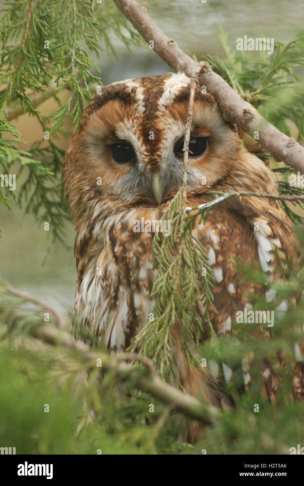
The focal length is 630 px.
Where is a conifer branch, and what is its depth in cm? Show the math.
Location: (136, 374)
Edge pixels: (34, 328), (216, 417)
Size in the image = sqrt((216 - 34)**2 + (417 - 328)**2) = 203 px
True size ~ 11.3 cm
Distance from the camera = focal length * true size / size in the image = 630 * 11.3 / 203 = 35.1 cm
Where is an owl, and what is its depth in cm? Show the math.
Location: (143, 187)
Edge pixels: (128, 80), (223, 406)
Size in the image = sqrt((223 - 128)**2 + (406 - 80)**2) = 340 px
True size ~ 27.3 cm
Distance from the camera = focal length * true size / size in the image = 630 * 27.3 / 340 = 50.6 cm
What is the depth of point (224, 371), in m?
0.483
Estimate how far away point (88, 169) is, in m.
0.547
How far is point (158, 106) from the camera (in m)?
0.488
